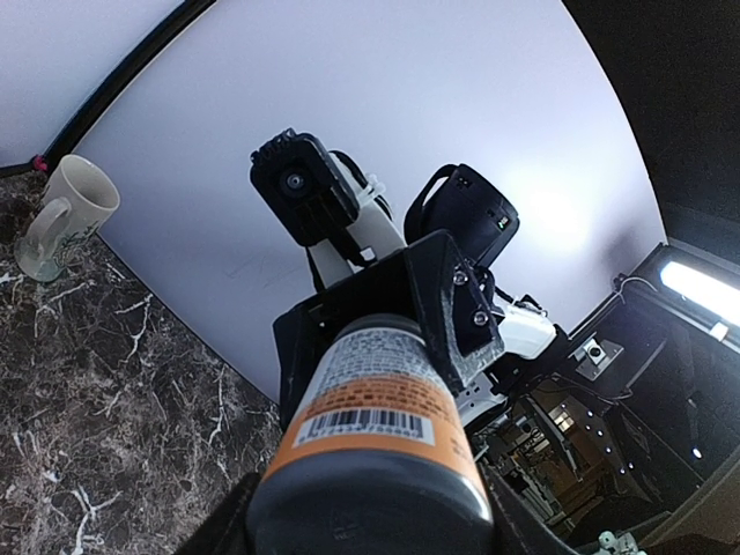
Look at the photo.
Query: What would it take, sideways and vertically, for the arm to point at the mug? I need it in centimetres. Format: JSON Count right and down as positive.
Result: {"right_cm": -29.7, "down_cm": -2.5}
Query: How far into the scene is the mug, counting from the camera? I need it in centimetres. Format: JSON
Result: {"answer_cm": 34.2}
